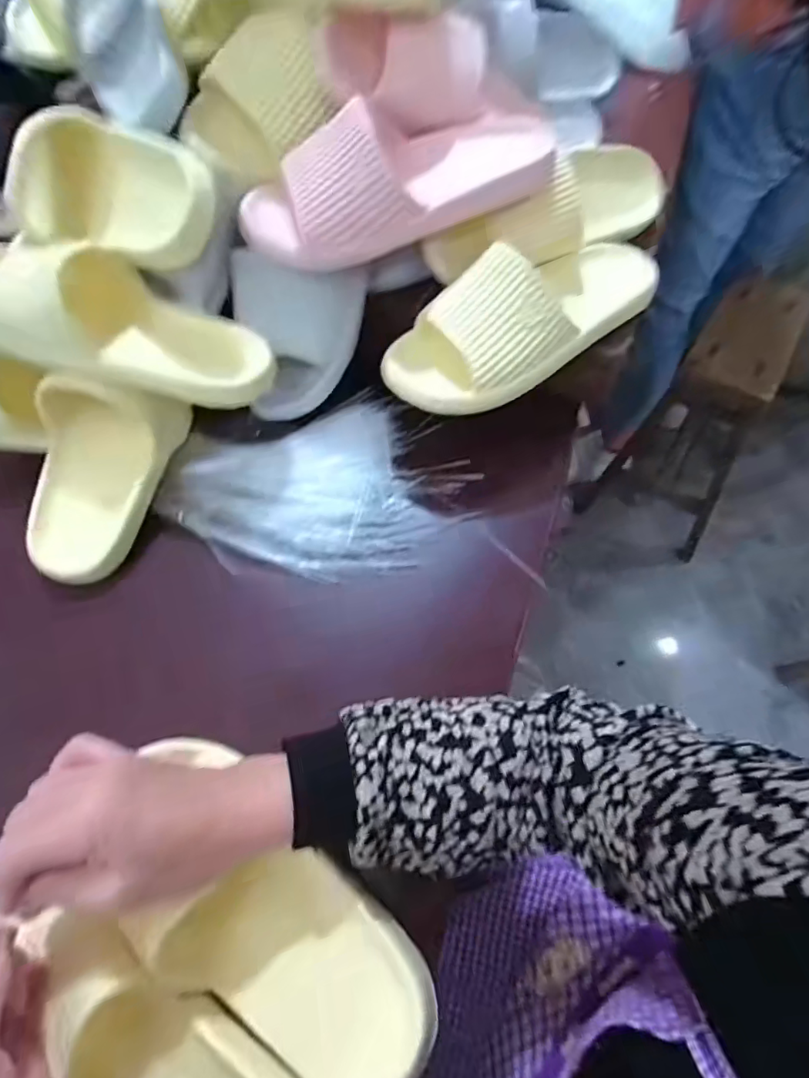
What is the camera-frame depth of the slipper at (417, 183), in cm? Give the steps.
Opposite edges: (244, 239), (541, 117)
True size across the line of sight: about 26.3 cm
Apparent size = sqrt((541 - 244)^2 + (239 - 117)^2) = 321 px
Focal length: about 530 px
Depth = focal length * true size / apparent size = 530 * 26.3 / 321 = 43.4 cm
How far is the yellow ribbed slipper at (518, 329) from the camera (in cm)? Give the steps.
Opposite edges: (408, 404), (631, 245)
True size across the line of sight: about 23.3 cm
Apparent size = sqrt((631 - 408)^2 + (404 - 245)^2) = 274 px
Depth = focal length * true size / apparent size = 530 * 23.3 / 274 = 45.1 cm
